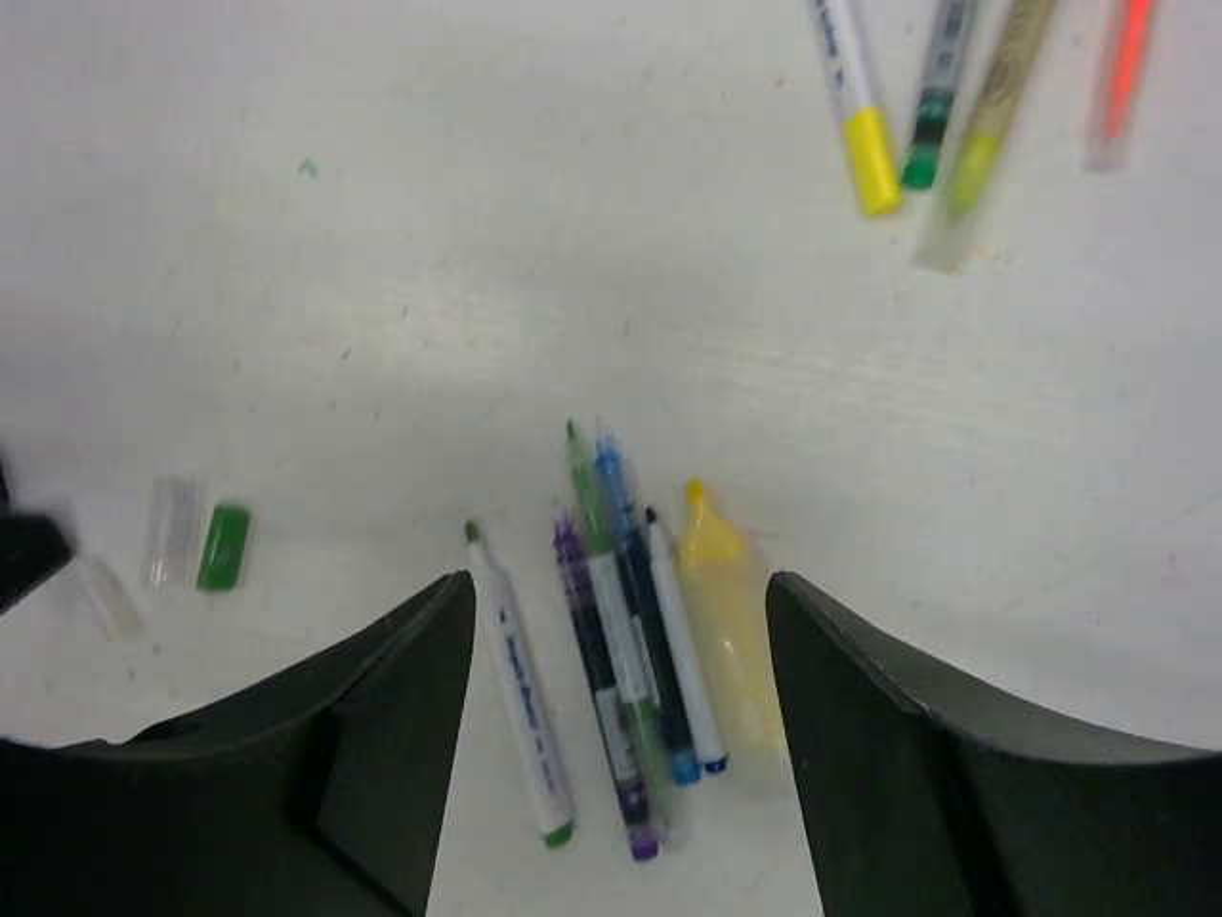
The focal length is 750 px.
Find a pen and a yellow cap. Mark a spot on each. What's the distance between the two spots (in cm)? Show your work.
Pen: pixel (569, 554), depth: about 25.2 cm
Yellow cap: pixel (867, 138), depth: about 23.0 cm
Offset in the image plane: about 16.1 cm
Depth offset = 25.2 - 23.0 = 2.2 cm
Distance = sqrt(offset in the image plane^2 + depth offset^2) = sqrt(16.1^2 + 2.2^2) = 16.2 cm
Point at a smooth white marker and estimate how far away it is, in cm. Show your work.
Position in the image: (493, 593)
Opposite edges: (472, 523), (563, 843)
Size in pixels = sqrt((563 - 472)^2 + (843 - 523)^2) = 333 px
Real size: about 11.3 cm
Depth = focal length * real size / size in pixels = 750 * 11.3 / 333 = 25.5 cm
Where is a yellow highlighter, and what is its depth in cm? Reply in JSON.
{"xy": [846, 52], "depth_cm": 23.2}
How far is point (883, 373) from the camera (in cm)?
23.8
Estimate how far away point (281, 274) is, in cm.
27.0
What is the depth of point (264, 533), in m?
0.27
